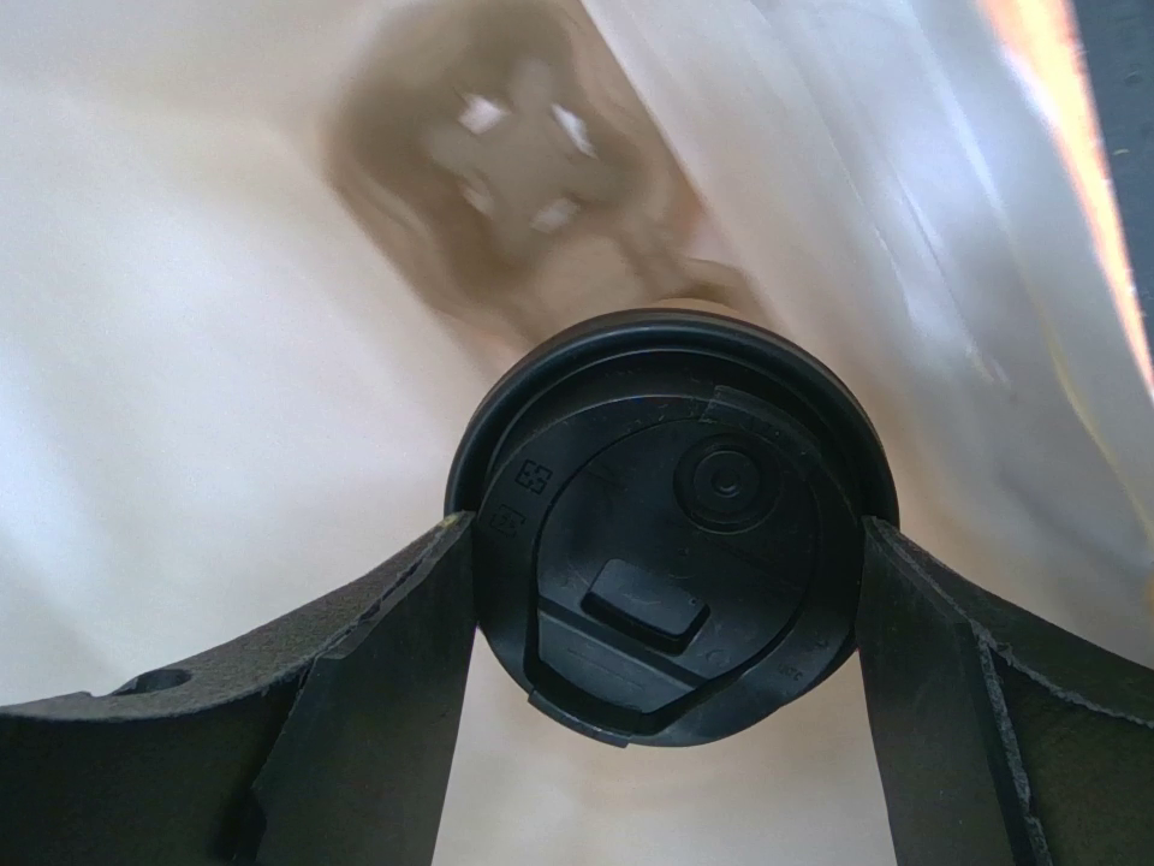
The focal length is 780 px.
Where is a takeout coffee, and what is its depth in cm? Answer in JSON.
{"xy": [674, 515], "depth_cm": 13.6}
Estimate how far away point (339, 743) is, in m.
0.083
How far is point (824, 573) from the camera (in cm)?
13.9
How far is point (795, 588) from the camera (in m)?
0.140
